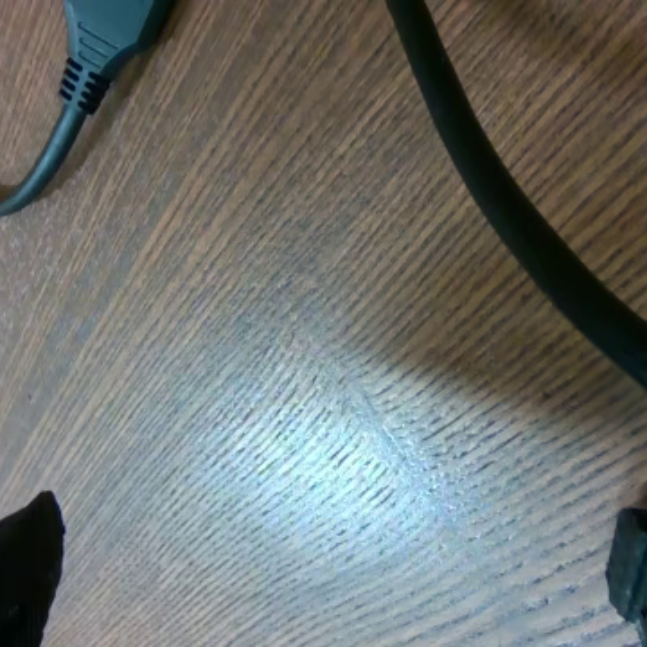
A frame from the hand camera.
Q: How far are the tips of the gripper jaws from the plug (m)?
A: 0.119
